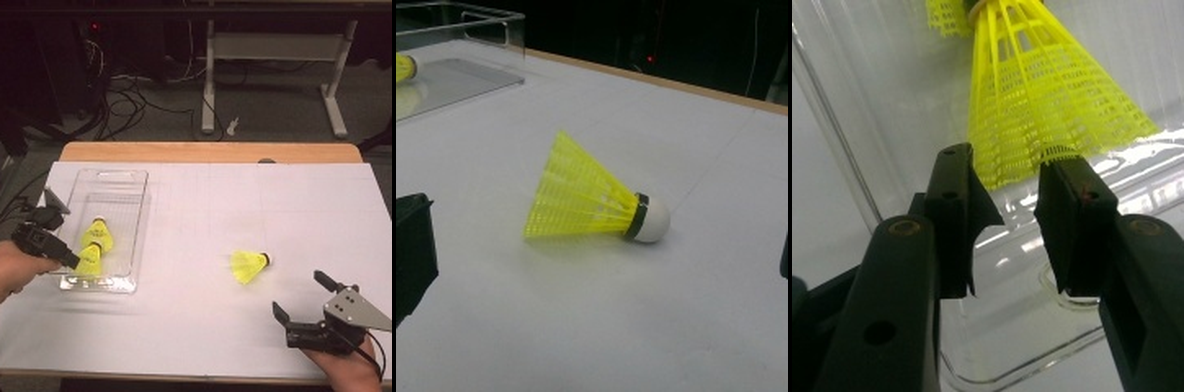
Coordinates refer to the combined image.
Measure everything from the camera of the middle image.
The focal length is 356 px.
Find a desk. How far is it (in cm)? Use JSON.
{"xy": [738, 154], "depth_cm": 31.0}
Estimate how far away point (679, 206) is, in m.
0.244
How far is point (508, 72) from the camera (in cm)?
41.0
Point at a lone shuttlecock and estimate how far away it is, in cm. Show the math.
Position in the image: (592, 201)
Edge pixels: (540, 183), (670, 222)
Size in pixels = sqrt((670 - 540)**2 + (222 - 183)**2) = 136 px
Real size ~ 7.7 cm
Distance from the camera = focal length * real size / size in pixels = 356 * 7.7 / 136 = 20.2 cm
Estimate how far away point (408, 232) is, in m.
0.073
